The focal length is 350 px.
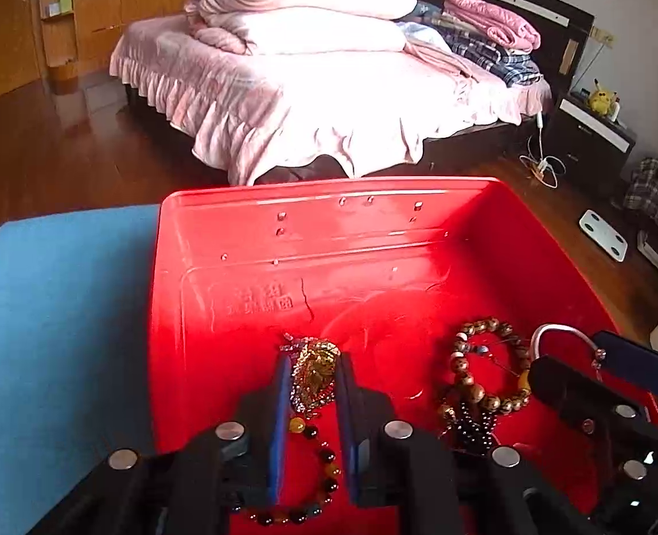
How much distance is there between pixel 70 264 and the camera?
0.724 feet

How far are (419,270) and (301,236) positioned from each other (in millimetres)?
95

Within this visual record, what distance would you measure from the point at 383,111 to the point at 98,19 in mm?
2751

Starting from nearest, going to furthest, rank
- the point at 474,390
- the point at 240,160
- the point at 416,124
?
the point at 474,390, the point at 240,160, the point at 416,124

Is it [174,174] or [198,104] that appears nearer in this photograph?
[198,104]

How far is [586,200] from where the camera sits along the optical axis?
1559 millimetres

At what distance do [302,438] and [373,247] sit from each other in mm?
154

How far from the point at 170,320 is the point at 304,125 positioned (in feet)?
2.244

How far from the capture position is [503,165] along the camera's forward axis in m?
1.621

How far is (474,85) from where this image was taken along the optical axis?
1.100 m

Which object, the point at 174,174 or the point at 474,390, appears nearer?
the point at 474,390

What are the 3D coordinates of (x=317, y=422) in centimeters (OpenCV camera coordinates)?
(-0.6, 8.3, 17.7)

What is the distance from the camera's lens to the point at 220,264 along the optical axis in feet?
0.767

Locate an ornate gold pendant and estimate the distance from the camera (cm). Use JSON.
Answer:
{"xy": [315, 375], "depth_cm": 12.3}

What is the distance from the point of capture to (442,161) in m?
1.237

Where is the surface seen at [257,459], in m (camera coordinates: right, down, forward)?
(-0.015, 0.042, 0.068)

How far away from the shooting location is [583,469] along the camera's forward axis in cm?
15.5

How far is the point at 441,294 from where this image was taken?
0.254 meters
